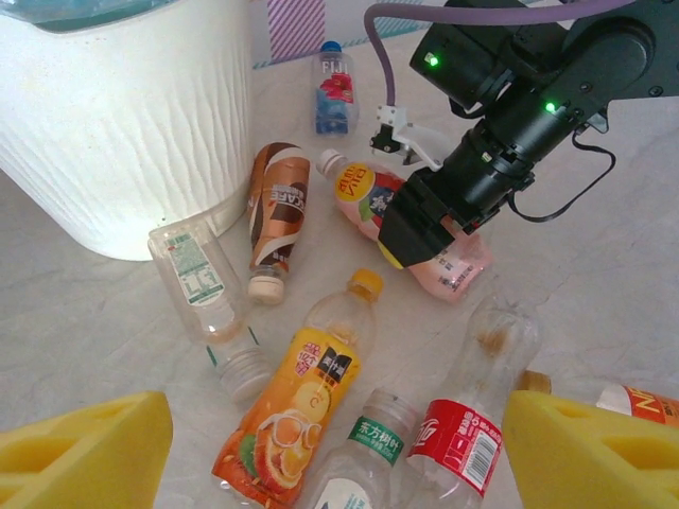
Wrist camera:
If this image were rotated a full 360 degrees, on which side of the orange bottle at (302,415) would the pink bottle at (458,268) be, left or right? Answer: right
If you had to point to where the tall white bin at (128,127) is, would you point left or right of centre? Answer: left
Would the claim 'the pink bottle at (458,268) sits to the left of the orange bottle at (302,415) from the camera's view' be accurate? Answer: no
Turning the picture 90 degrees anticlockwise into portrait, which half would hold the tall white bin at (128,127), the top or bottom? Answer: bottom
